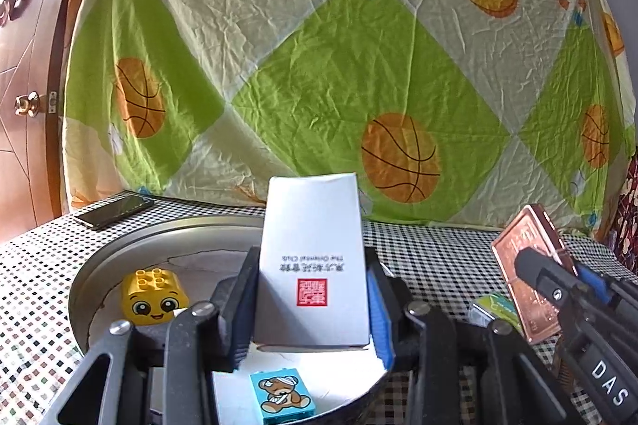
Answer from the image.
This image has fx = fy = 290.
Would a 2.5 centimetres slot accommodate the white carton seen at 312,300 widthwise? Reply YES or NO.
NO
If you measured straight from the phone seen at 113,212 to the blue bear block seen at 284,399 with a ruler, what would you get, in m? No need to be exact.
roughly 0.45 metres
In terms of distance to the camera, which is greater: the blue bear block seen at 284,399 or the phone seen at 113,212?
the phone
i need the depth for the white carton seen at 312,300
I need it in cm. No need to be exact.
roughly 10 centimetres
